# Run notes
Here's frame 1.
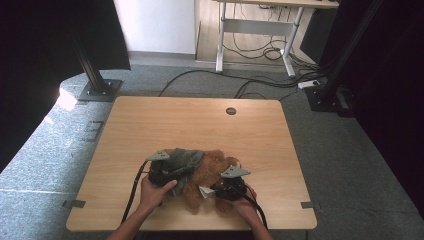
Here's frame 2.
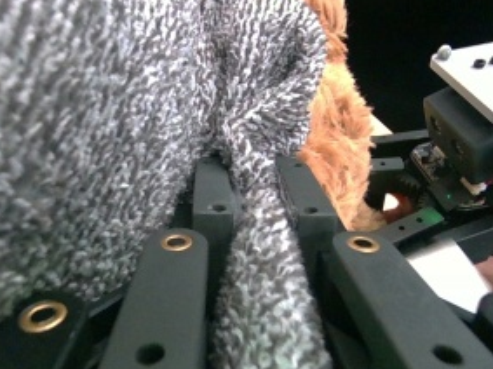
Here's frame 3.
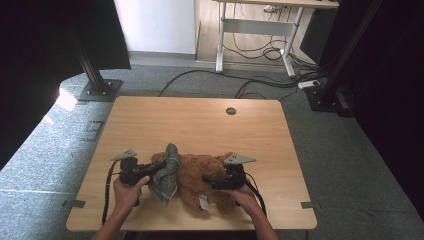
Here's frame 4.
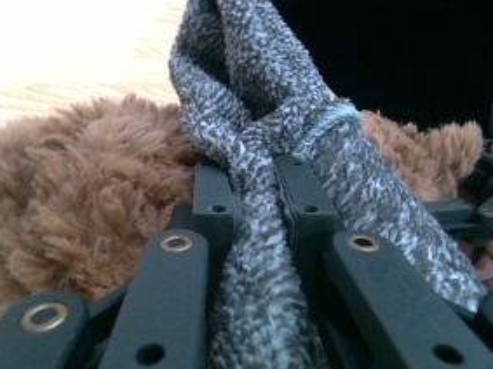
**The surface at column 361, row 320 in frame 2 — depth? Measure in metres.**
About 0.062 m.

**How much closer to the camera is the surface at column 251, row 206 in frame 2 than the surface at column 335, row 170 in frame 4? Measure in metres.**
0.023 m.

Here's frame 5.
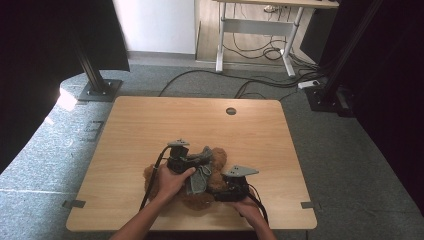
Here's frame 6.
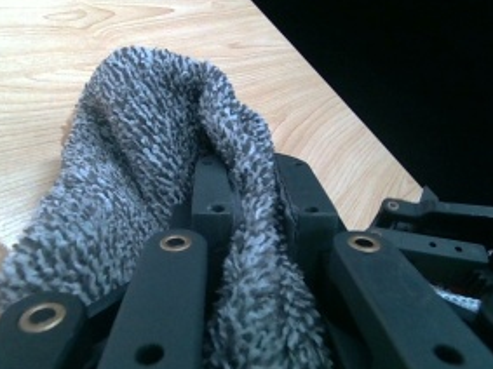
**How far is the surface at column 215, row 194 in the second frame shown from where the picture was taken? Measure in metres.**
About 0.091 m.

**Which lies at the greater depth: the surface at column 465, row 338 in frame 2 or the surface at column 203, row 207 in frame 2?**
The surface at column 203, row 207 in frame 2.

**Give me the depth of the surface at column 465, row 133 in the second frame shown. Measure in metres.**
About 0.162 m.

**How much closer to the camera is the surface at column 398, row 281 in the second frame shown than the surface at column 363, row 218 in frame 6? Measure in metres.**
0.273 m.

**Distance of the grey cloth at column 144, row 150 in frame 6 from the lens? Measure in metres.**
About 0.116 m.

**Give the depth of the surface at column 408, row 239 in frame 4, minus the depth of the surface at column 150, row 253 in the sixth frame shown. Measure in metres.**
0.024 m.

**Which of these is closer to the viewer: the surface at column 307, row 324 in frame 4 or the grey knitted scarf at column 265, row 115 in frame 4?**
The surface at column 307, row 324 in frame 4.

